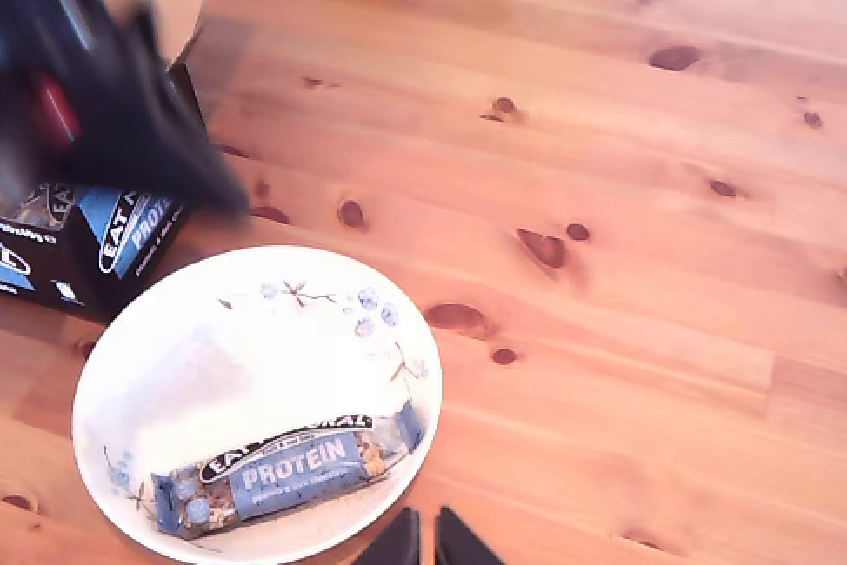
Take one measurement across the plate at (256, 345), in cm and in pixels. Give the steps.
Physical size: about 19.3 cm
Edges: (73, 407), (439, 407)
Apparent size = 439 - 73 = 366 px
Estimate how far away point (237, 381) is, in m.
0.456
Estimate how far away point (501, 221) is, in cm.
52.6
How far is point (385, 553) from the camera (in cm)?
11.0
